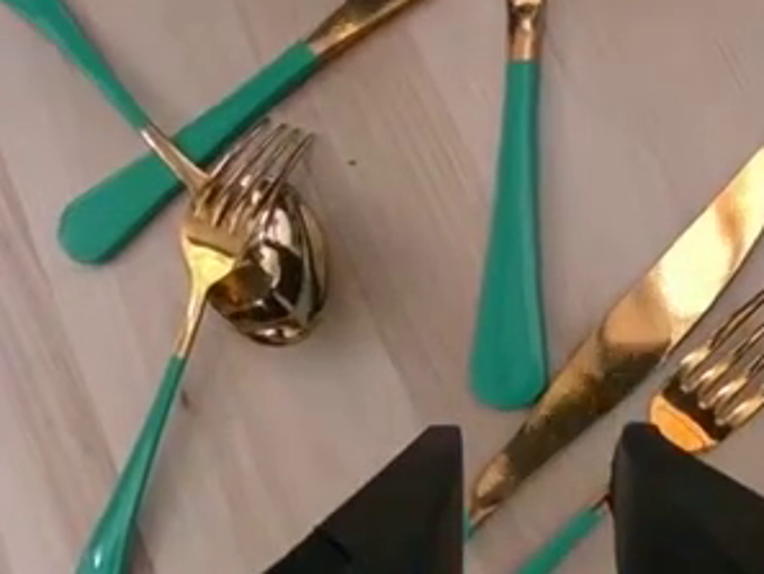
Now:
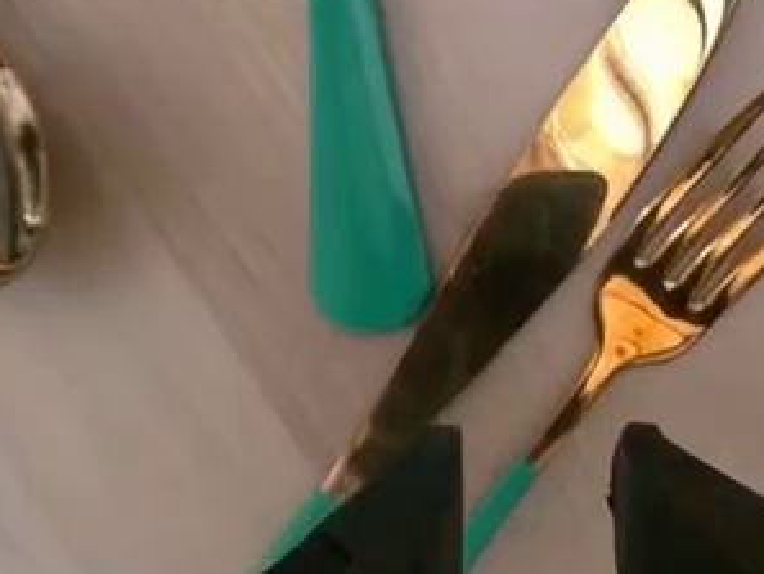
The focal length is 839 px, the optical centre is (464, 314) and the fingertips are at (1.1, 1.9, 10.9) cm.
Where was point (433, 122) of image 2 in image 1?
[560, 283]
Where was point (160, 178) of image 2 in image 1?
[385, 297]
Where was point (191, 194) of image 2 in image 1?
[404, 310]
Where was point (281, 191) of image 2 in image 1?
[458, 313]
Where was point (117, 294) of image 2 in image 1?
[344, 365]
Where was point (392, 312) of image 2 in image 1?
[515, 397]
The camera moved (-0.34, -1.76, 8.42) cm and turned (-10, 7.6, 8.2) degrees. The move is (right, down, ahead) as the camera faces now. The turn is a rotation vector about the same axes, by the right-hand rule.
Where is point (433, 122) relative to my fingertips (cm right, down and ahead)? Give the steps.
In image 1: (560, 283)
Lens distortion: small
Corrected for the turn = (560, 283) rotated by (10, -7.6, -8.2) degrees = (433, 129)
Disparity in y = 129 − 122 = 7 px, too small to triangulate
Depth by eye ≈ 15.1 cm
Right of the camera = (x − centre x) × depth / focal length = (433 − 464) × 15.1 / 839 = -0.6 cm
Down from the camera = (y − centre y) × depth / focal length = (122 − 314) × 15.1 / 839 = -3.5 cm
From the fingertips = (right, down, depth) − fingertips = (-0.6, -3.5, 15.1) − (1.1, 1.9, 10.9) = (-1.7, -5.4, 4.2) cm
Between the fingers? no
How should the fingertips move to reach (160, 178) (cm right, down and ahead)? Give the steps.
In image 1: (385, 297)
Lens distortion: small
Corrected for the turn = (385, 297) rotated by (10, -7.6, -8.2) degrees = (256, 167)
Disparity in x = 256 − 160 = 96 px
Pixels from centre = 256 − 464 = -208 px
Depth = (focal length × move right − pixels from centre × move ahead) / disparity = (839 × (-0.34) − (-208) × 8.42) / 96 = (-285.26 − (-1751.36)) / 96 = 1466.1 / 96 = 15.3 cm
Right of the camera = (x − centre x) × depth / focal length = (160 − 464) × 15.3 / 839 = -5.5 cm
Down from the camera = (y − centre y) × depth / focal length = (178 − 314) × 15.3 / 839 = -2.5 cm
From the fingertips = (right, down, depth) − fingertips = (-5.5, -2.5, 15.3) − (1.1, 1.9, 10.9) = (-6.6, -4.4, 4.4) cm
Between the fingers? no
